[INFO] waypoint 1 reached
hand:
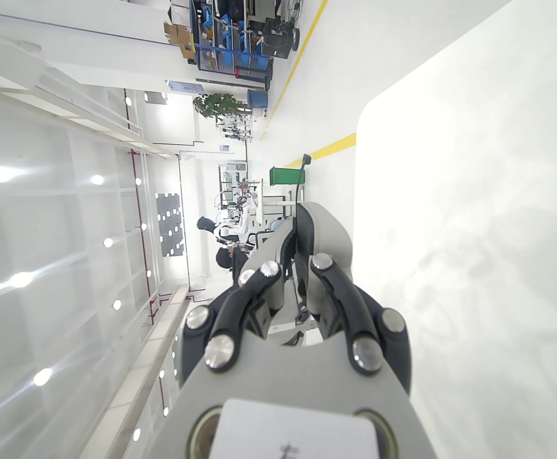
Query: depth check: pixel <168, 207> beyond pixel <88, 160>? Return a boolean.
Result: true
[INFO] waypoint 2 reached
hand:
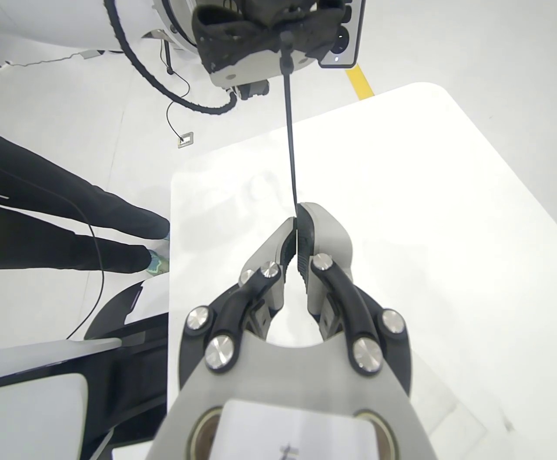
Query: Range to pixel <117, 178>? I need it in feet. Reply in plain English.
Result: It's about 4.8 feet away.
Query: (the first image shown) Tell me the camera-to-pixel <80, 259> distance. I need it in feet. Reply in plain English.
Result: Roughly 12.7 feet.
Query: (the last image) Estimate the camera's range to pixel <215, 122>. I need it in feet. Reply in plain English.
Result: 4.9 feet, roughly.
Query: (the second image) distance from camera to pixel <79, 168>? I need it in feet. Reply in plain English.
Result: I'd estimate 5.2 feet.
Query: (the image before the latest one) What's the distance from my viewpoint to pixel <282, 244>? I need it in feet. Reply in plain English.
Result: That's 0.3 feet.
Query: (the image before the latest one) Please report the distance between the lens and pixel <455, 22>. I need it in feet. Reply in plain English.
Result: 2.9 feet or so.
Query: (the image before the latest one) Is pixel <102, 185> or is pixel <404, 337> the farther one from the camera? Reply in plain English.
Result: That would be pixel <102, 185>.
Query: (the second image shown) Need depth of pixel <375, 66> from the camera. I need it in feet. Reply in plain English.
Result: Roughly 4.5 feet.
